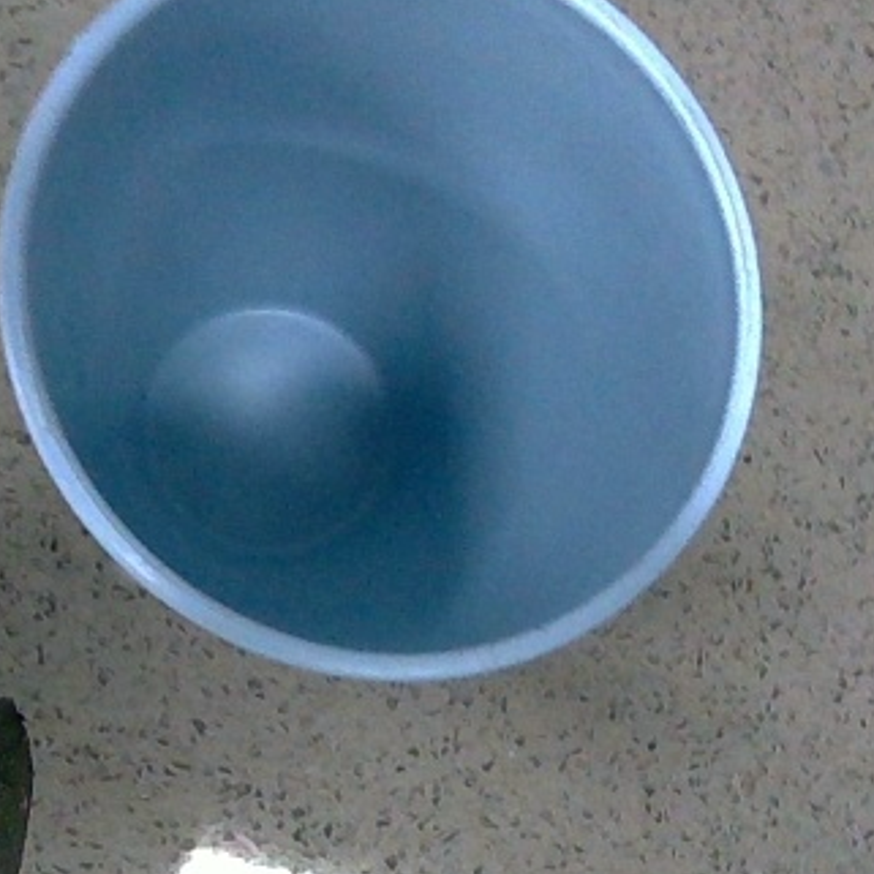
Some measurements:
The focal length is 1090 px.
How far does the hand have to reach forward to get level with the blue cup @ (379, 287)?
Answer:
10.9 cm.
